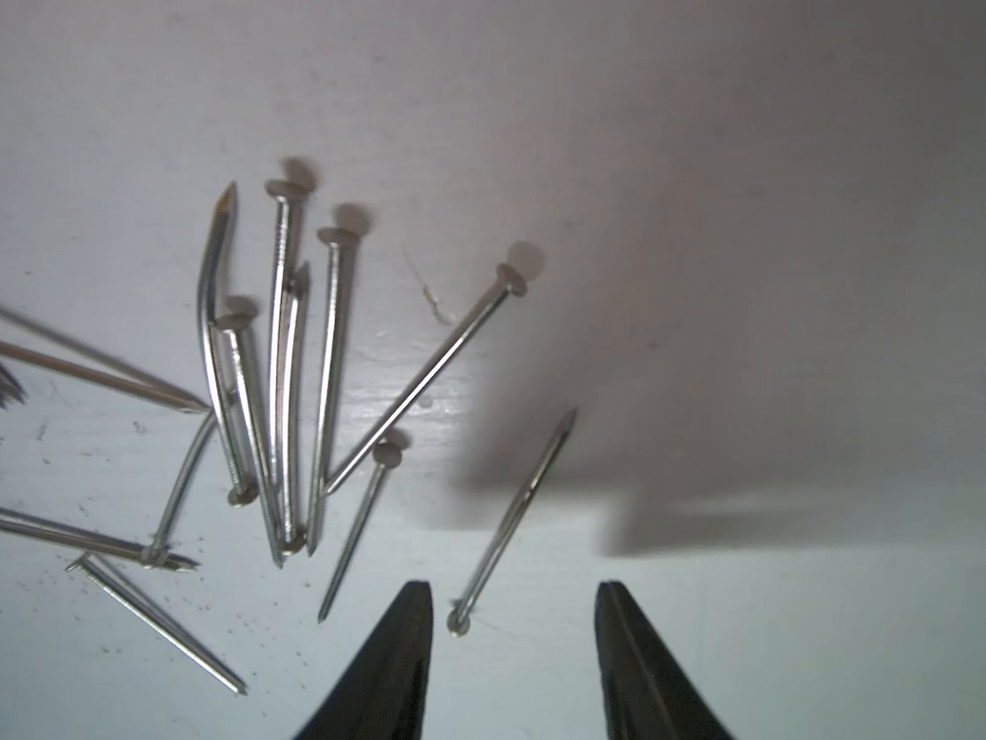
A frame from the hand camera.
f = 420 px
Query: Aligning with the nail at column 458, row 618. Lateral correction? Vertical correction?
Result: left 0.6 in and down 1.1 in
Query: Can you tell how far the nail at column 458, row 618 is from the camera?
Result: ~4.8 in
